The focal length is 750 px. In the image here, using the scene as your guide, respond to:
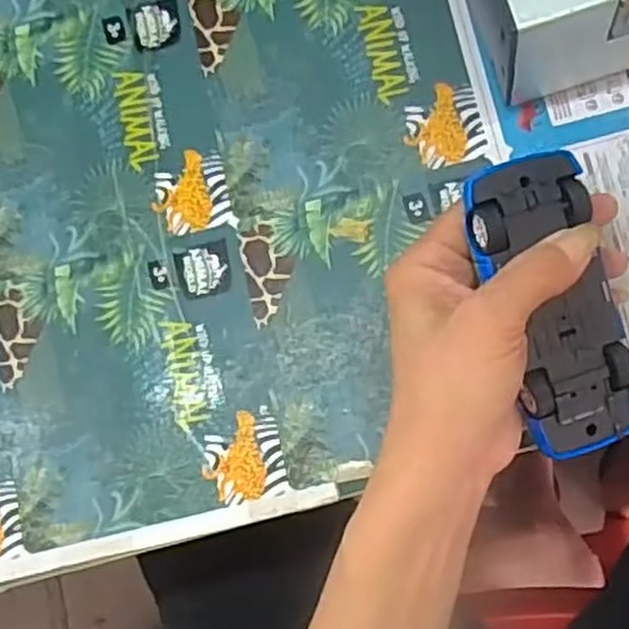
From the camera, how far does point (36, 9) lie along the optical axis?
45.2 centimetres

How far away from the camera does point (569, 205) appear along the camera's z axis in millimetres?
308

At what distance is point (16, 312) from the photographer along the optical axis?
42.6 centimetres

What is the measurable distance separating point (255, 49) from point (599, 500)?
0.83 meters

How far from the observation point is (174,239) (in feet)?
1.36

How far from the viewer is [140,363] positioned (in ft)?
1.34

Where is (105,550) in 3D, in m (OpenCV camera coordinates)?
(-0.105, 0.120, 0.399)

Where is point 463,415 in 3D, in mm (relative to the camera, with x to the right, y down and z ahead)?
(59, 39, 288)

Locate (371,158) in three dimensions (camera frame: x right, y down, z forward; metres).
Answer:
(0.032, -0.083, 0.400)

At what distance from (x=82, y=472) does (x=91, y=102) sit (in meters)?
0.20

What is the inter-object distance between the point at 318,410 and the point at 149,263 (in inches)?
4.79

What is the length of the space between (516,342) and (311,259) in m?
0.14

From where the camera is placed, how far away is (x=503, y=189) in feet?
1.00

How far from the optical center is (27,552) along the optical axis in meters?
0.41

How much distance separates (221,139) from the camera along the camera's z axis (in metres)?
0.42

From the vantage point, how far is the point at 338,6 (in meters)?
0.42

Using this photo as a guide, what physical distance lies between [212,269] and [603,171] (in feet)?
0.69

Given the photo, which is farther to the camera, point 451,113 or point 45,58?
point 45,58

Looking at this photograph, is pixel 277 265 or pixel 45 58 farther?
pixel 45 58

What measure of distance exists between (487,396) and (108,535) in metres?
0.22
